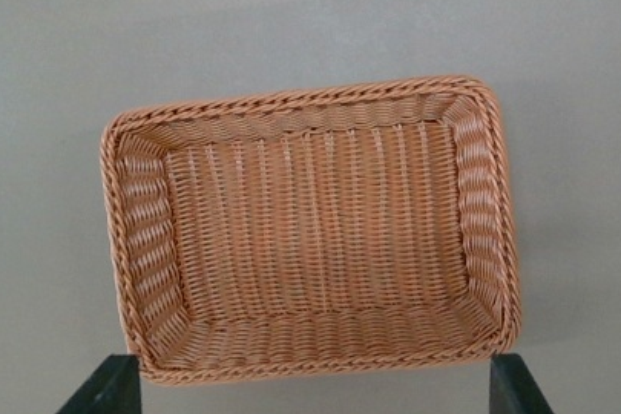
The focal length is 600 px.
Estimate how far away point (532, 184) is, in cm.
54.8
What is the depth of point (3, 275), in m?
0.566
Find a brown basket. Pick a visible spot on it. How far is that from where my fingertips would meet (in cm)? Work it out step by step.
Where the fingertips would meet: pixel (317, 367), depth ≈ 16.4 cm
Brown basket: pixel (304, 232), depth ≈ 54.9 cm
Forward = object depth − fingertip depth = 54.9 − 16.4 = 38.5 cm
Right of the fingertips ≈ -3.6 cm
Down from the fingertips ≈ 2.0 cm
Distance = √(forward² + right² + down²) = √(38.5² + (-3.6)² + 2.0²) = 38.7 cm
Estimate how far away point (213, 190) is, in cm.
54.9
